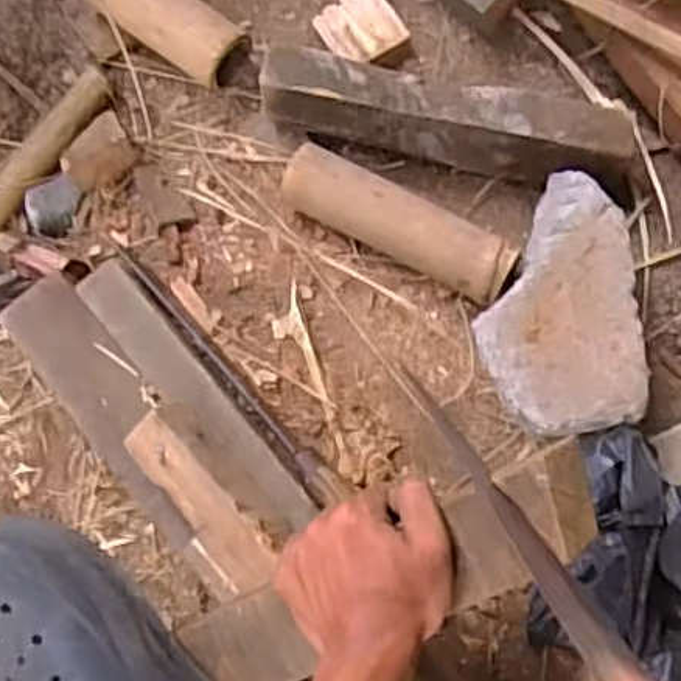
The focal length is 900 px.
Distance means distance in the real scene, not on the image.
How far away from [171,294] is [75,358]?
0.296 feet

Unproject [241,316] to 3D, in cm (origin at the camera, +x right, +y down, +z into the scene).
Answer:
(-7.8, -1.9, 71.4)

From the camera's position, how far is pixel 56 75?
78.9 cm

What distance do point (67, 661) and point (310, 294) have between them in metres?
0.32

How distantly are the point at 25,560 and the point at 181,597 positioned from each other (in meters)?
0.17

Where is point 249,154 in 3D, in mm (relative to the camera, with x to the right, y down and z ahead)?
(-73, -150, 738)

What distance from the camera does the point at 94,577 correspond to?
55.0 centimetres

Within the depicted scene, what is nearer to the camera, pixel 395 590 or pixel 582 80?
pixel 395 590

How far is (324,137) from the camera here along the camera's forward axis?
726mm

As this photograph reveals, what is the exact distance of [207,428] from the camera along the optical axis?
0.64 metres

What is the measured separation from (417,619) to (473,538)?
58 mm

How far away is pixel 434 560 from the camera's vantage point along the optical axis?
485mm

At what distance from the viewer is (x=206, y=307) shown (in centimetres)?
72.0

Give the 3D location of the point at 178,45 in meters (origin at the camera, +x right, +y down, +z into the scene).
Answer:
(-0.125, -0.228, 0.709)

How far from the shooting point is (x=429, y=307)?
0.70 m

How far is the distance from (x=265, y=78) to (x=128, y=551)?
1.227 feet

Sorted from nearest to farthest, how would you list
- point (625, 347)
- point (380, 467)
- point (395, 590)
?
point (395, 590) → point (625, 347) → point (380, 467)

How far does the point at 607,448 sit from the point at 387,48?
357 mm

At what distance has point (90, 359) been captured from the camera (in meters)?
0.68

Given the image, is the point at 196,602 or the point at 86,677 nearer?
the point at 86,677

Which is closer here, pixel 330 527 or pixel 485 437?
pixel 330 527

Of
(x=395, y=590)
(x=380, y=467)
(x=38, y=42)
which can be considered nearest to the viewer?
(x=395, y=590)

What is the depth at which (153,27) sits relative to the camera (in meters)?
0.71
